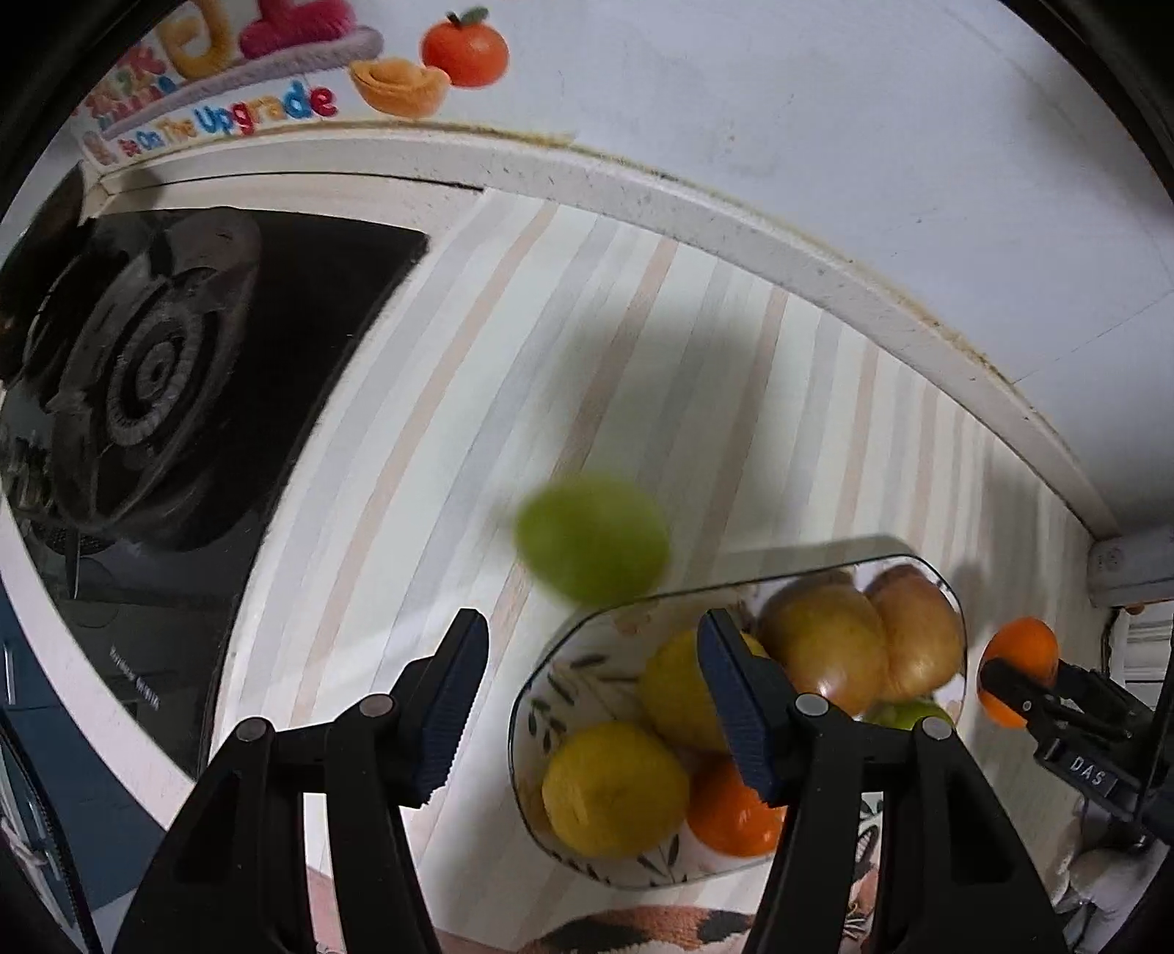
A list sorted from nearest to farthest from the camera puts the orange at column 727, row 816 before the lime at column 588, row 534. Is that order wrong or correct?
correct

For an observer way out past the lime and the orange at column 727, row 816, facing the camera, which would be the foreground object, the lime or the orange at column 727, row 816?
the lime

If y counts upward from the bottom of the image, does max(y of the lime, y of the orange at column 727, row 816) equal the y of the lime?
yes

